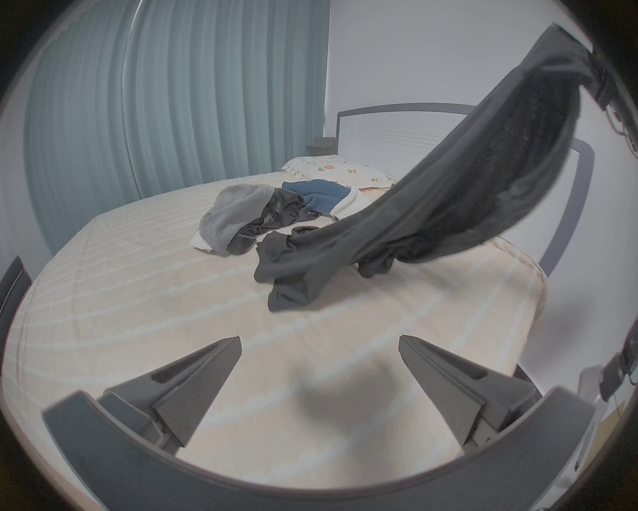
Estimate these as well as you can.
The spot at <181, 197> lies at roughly 0.749 m from the camera.
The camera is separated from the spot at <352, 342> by 0.211 m.
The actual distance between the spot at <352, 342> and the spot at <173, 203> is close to 0.944 m.
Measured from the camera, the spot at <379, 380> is 0.168 m away.
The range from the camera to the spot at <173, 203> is 0.664 m.
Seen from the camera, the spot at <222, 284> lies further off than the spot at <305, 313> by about 0.038 m.
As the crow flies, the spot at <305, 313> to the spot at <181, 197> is 0.962 m.
